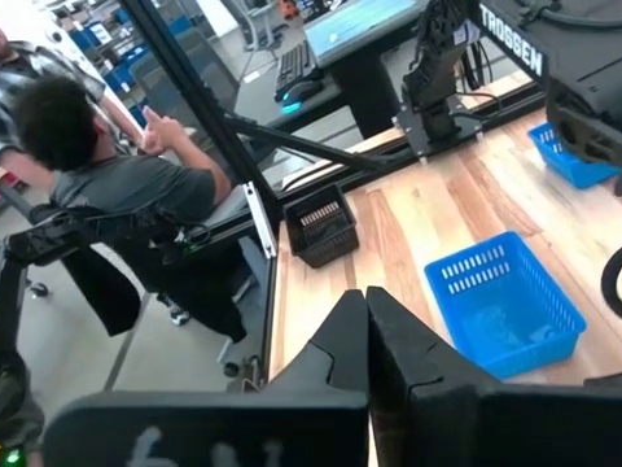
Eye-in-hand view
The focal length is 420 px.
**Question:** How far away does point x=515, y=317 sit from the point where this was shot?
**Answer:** 465 mm

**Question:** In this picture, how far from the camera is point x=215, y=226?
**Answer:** 969 mm

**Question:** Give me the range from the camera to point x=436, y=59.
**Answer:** 574 mm

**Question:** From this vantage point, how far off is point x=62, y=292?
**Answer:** 3597 mm

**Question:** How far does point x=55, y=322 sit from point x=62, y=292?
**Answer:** 452 mm

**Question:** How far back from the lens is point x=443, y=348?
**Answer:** 70 mm

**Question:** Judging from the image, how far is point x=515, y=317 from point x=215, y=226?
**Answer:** 683 mm

